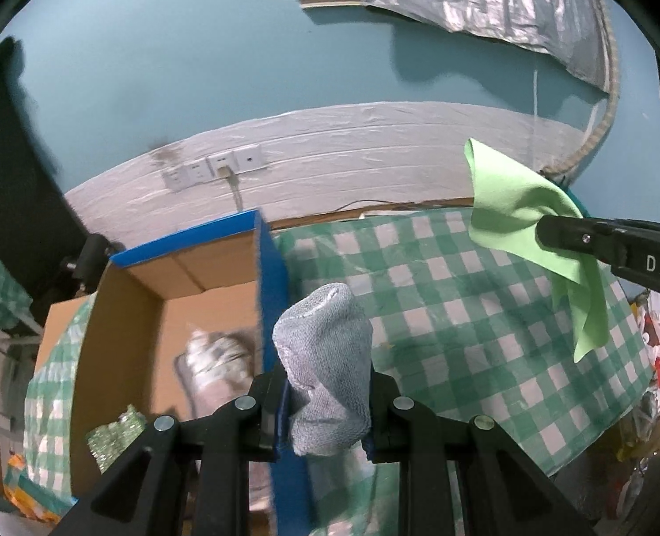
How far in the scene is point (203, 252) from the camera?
0.956 feet

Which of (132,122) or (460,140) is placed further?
(460,140)

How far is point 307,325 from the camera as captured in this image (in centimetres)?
8.5

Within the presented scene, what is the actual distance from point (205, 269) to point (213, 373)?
0.534ft

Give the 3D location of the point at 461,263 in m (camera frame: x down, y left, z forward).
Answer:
(-0.008, -0.190, 0.360)

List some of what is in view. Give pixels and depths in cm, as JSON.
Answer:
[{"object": "green cloth", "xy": [522, 222], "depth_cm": 13.1}, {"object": "grey terry cloth", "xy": [326, 359], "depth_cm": 7.9}]

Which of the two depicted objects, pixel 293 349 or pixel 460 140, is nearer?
pixel 293 349

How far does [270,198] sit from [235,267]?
59.7cm

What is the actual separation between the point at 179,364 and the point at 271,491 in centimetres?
20.6

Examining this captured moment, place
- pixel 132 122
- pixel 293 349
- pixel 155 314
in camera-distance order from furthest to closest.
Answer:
1. pixel 132 122
2. pixel 155 314
3. pixel 293 349

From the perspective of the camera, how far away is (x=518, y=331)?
0.293 metres

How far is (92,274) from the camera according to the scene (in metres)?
0.705

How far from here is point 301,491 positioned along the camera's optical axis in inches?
6.44

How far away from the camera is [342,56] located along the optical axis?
53.0cm

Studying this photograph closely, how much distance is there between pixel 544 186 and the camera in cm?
10.7

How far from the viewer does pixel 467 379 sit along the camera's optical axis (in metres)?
0.263

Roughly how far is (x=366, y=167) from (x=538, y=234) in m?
0.748

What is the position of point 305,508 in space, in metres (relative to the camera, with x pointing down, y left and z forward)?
(0.201, 0.018, 0.159)
